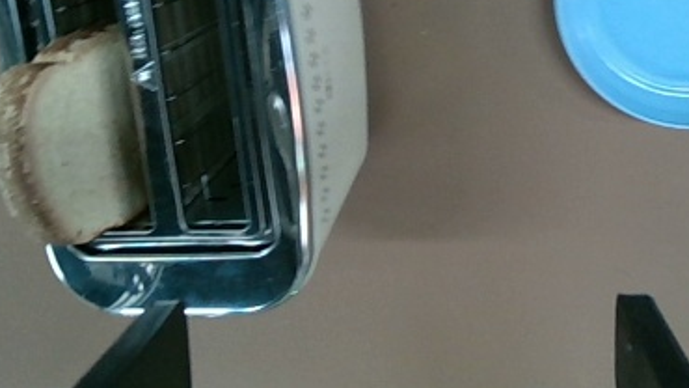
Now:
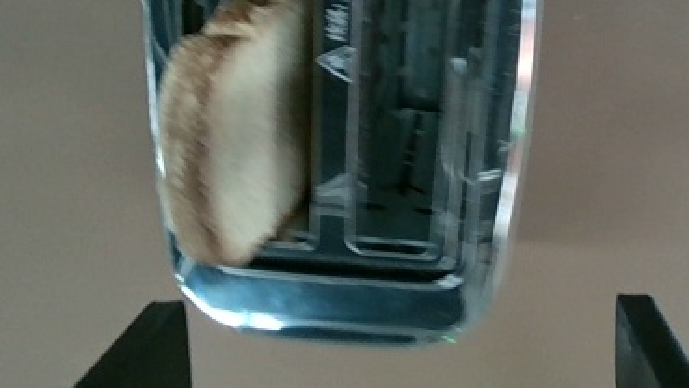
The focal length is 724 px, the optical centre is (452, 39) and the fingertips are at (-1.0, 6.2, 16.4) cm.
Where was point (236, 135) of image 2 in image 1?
[61, 138]
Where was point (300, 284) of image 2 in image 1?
[149, 264]
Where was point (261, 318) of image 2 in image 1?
[126, 298]
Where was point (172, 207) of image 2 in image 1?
[10, 198]
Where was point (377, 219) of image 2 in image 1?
[216, 207]
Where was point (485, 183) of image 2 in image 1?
[275, 161]
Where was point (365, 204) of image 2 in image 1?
[208, 197]
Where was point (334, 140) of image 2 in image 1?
[154, 140]
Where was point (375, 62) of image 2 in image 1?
[180, 74]
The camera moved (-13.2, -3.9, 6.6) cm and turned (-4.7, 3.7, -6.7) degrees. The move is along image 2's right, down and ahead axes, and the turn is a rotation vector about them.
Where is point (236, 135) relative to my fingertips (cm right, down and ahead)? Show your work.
In image 1: (61, 138)
Lens distortion: small
Corrected for the turn = (61, 138) rotated by (4.7, -3.7, 6.7) degrees = (-5, 30)
Parallax in x = -5 - 236 = -241 px
Pixels from centre = -5 - 452 = -457 px
Depth = (focal length * move right - pixels from centre * move ahead) / parallax = (724 * (-13.2) - (-457) * 6.6) / (-241) = (-9556.8 - (-3016.2)) / (-241) = -6540.6 / (-241) = 27.1 cm
Right of the camera = (x - centre x) * depth / focal length = (236 - 452) * 27.1 / 724 = -8.1 cm
Down from the camera = (y - centre y) * depth / focal length = (135 - 39) * 27.1 / 724 = 3.6 cm
From the fingertips = (right, down, depth) - fingertips = (-8.1, 3.6, 27.1) - (-1.0, 6.2, 16.4) = (-7.1, -2.6, 10.7) cm
Between the fingers? no
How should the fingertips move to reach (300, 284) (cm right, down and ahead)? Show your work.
In image 1: (149, 264)
Lens distortion: small
Corrected for the turn = (149, 264) rotated by (4.7, -3.7, 6.7) degrees = (78, 167)
Parallax in x = 78 - 300 = -222 px
Pixels from centre = 78 - 452 = -374 px
Depth = (focal length * move right - pixels from centre * move ahead) / parallax = (724 * (-13.2) - (-374) * 6.6) / (-222) = (-9556.8 - (-2468.4)) / (-222) = -7088.4 / (-222) = 31.9 cm
Right of the camera = (x - centre x) * depth / focal length = (300 - 452) * 31.9 / 724 = -6.7 cm
Down from the camera = (y - centre y) * depth / focal length = (284 - 39) * 31.9 / 724 = 10.8 cm
From the fingertips = (right, down, depth) - fingertips = (-6.7, 10.8, 31.9) - (-1.0, 6.2, 16.4) = (-5.7, 4.6, 15.5) cm
Between the fingers? no
